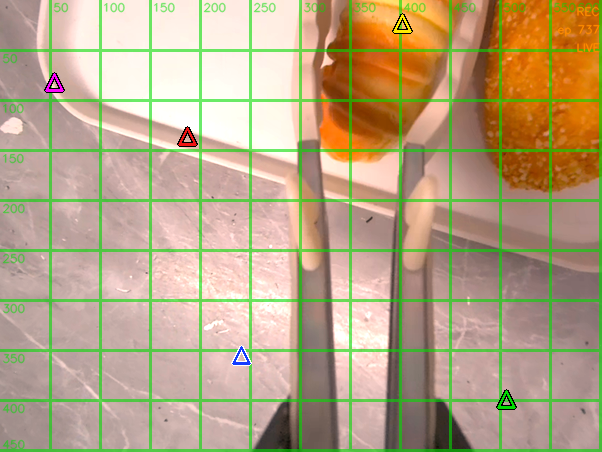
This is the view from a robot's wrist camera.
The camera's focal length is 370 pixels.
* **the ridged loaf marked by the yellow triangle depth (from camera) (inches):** 5.3
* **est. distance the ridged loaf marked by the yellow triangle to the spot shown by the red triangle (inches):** 4.6
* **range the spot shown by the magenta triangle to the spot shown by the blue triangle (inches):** 6.3
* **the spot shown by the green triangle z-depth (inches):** 7.0
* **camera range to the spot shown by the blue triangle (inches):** 8.3
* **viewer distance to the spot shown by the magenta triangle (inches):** 7.9
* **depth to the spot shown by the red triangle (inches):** 7.8
